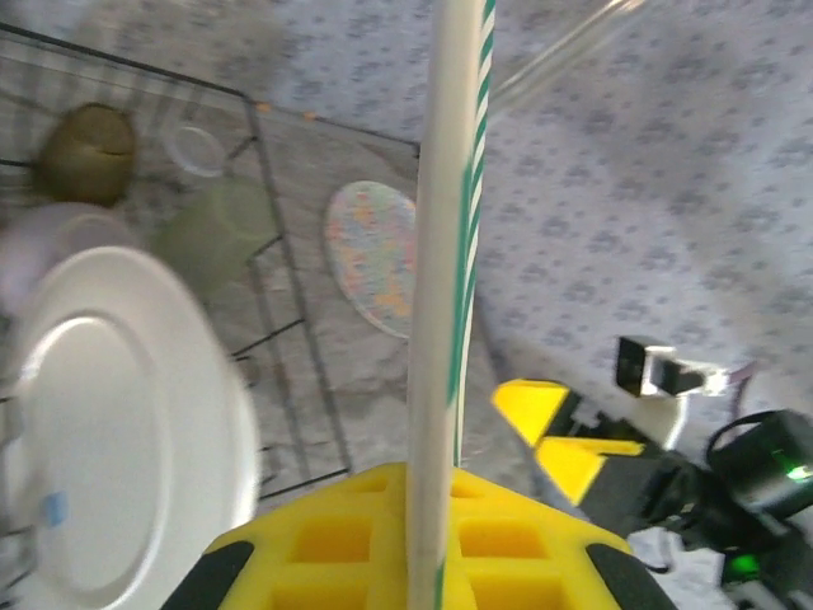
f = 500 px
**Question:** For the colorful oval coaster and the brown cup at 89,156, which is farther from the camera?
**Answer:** The colorful oval coaster

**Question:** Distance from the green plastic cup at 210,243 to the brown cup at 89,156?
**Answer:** 11.1 cm

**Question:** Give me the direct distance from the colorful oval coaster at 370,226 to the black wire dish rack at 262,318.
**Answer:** 24.6 cm

